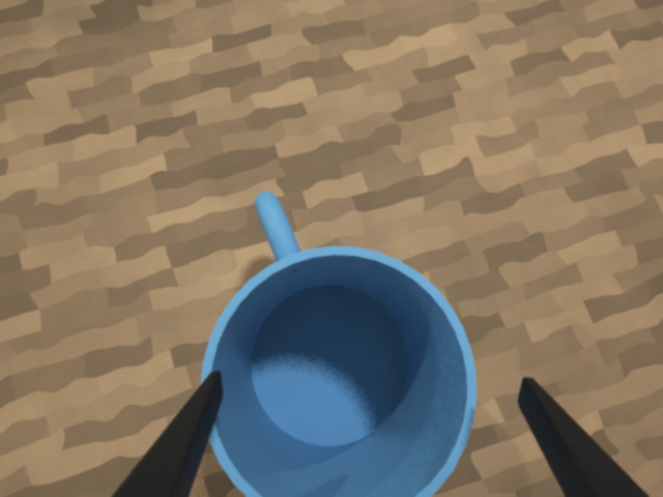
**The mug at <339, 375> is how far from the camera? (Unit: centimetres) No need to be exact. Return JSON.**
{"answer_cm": 23}

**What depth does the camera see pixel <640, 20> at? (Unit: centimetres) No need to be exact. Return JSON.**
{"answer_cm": 28}

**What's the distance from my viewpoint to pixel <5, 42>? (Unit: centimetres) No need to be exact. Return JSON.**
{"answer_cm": 26}

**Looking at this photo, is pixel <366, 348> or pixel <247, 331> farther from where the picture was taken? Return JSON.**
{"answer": "pixel <366, 348>"}

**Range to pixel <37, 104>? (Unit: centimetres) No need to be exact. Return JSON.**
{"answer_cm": 25}

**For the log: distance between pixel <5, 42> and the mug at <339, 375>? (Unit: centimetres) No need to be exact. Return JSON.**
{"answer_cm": 27}

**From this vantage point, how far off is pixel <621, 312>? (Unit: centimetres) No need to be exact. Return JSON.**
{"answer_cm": 24}

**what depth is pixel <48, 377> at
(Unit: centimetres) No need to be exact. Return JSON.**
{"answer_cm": 22}

